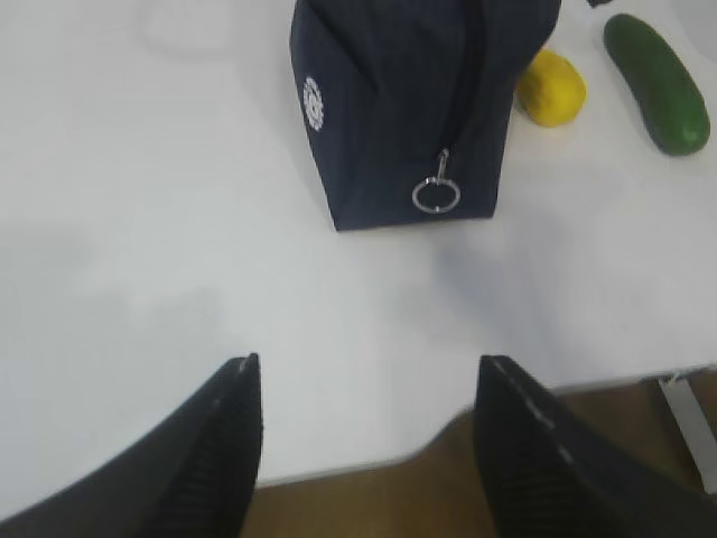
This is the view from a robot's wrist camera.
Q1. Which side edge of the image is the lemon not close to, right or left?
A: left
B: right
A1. A

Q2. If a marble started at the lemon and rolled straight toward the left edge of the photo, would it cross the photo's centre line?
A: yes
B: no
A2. A

